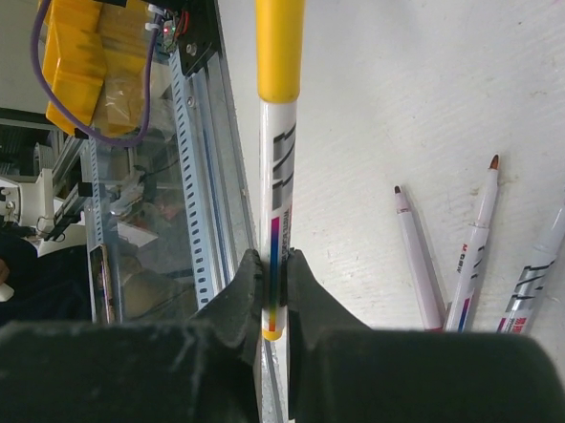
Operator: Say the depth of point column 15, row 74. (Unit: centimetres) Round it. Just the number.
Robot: 233
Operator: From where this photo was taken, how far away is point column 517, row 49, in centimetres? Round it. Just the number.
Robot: 18
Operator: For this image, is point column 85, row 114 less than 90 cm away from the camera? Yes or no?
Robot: yes
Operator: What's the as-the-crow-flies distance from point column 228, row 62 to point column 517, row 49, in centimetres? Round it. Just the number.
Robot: 26
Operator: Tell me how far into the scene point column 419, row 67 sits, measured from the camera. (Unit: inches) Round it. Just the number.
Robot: 9
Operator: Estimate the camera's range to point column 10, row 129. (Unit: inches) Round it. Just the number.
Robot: 98
